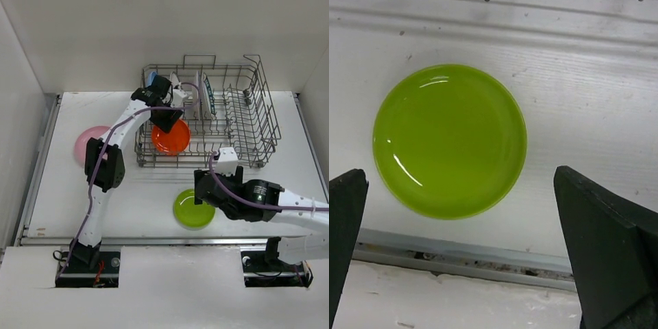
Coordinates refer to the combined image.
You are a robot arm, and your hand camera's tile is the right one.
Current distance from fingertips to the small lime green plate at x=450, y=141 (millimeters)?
Close to 195mm.
